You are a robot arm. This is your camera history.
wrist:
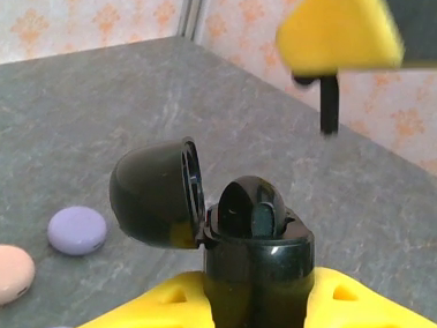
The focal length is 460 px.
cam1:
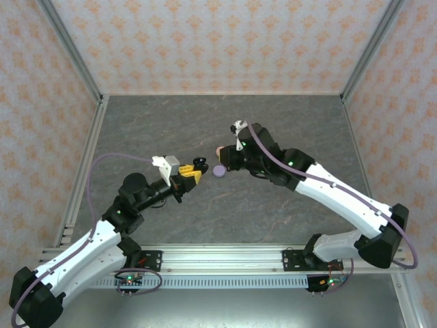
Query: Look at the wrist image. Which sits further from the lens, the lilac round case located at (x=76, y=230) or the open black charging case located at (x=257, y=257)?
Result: lilac round case
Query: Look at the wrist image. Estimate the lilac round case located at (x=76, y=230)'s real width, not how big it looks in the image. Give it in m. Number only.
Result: 0.048
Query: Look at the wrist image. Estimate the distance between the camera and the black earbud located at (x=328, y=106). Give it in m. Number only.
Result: 0.157
